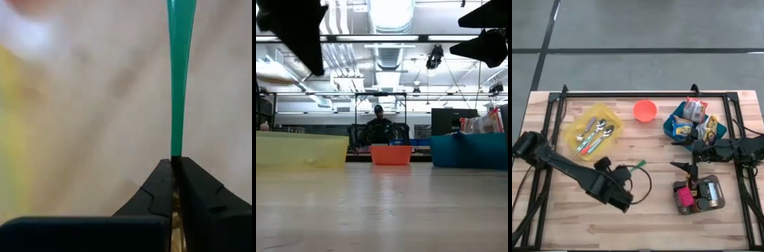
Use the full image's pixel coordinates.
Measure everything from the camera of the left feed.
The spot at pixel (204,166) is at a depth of 21.2 cm.
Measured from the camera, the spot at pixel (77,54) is 27.4 cm away.
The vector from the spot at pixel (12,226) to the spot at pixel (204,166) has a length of 20.0 cm.
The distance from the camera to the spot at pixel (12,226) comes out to 3.7 cm.
